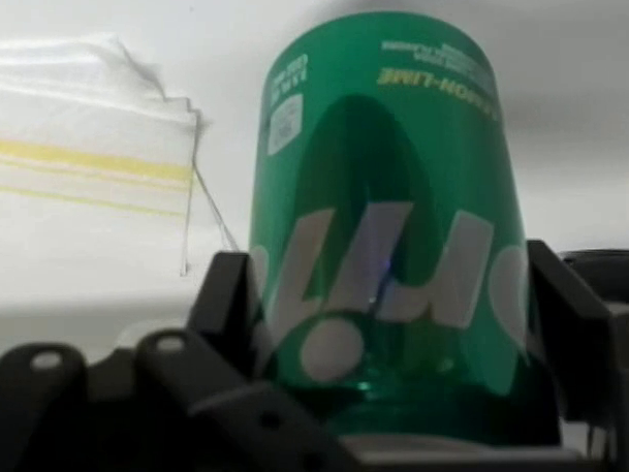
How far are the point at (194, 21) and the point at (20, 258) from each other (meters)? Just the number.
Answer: 0.204
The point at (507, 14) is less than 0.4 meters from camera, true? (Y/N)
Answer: Y.
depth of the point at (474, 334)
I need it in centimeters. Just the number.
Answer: 12.7
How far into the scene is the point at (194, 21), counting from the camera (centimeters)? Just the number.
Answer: 19.9
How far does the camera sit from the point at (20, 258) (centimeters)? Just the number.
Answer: 35.6
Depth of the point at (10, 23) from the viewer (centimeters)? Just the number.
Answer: 20.3
